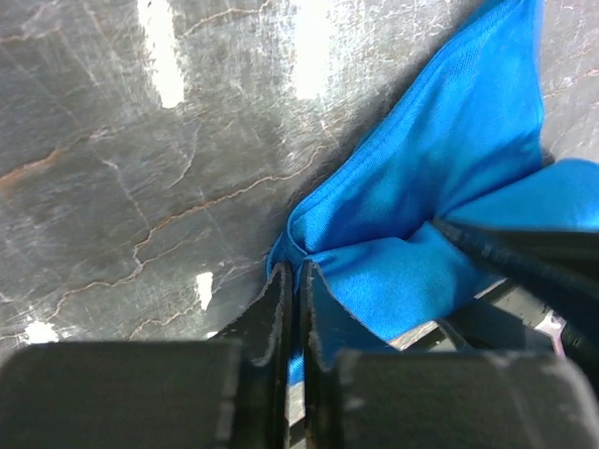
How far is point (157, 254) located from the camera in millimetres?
122

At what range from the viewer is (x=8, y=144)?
0.087 m

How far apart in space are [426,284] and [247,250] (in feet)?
0.269

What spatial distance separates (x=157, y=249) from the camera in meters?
0.121

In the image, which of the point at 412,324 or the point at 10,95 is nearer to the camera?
the point at 10,95

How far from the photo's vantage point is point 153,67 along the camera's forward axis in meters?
0.096

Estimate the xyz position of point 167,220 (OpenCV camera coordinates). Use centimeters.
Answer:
(-3.9, -0.1, 11.9)

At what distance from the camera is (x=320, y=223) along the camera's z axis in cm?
15.4

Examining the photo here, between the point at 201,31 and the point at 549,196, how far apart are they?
0.187 metres

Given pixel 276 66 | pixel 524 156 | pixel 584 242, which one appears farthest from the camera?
pixel 524 156

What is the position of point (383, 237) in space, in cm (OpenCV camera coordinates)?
(3.9, 0.6, 18.2)

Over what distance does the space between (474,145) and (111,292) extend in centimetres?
17.0

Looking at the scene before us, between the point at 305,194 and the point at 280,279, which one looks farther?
the point at 305,194

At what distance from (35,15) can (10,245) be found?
0.054 m

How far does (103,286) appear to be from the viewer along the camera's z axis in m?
0.116

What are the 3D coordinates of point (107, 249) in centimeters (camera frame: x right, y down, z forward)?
(-5.4, 0.7, 11.2)

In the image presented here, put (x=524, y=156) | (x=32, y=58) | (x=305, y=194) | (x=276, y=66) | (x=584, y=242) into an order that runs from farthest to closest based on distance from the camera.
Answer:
1. (x=524, y=156)
2. (x=584, y=242)
3. (x=305, y=194)
4. (x=276, y=66)
5. (x=32, y=58)

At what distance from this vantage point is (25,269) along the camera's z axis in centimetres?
10.1

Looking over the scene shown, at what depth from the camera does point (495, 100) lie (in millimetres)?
185

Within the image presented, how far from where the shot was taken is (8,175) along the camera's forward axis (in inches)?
3.52

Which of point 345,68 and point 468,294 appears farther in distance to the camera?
point 468,294

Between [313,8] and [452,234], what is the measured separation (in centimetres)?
12.3

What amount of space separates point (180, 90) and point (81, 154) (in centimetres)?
2.9
